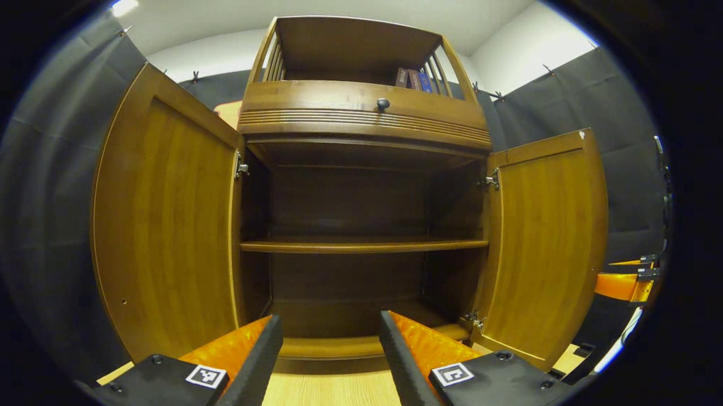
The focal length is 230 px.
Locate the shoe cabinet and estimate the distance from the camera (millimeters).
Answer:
(366, 189), 785 millimeters

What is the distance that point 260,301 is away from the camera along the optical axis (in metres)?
0.521

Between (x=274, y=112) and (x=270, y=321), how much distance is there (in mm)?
404

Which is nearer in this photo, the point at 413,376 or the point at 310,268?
the point at 413,376

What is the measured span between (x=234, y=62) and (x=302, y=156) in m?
1.091

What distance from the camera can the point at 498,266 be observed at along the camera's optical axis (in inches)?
15.92

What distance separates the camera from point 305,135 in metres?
0.393

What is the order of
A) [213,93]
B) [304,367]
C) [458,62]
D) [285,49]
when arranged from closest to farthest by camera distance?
[304,367]
[458,62]
[285,49]
[213,93]

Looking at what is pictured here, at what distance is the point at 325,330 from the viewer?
52.4cm

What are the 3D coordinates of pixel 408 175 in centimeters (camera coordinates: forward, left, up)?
(80.0, -16.8, 11.3)

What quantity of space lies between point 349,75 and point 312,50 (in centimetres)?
20.7

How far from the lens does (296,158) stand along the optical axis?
566 mm

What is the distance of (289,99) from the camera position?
1.296ft

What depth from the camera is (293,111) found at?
0.391 metres

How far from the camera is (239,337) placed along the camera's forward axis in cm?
9.8

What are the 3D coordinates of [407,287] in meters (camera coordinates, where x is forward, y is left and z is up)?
(0.798, -0.183, -0.359)

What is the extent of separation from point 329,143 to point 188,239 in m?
0.300
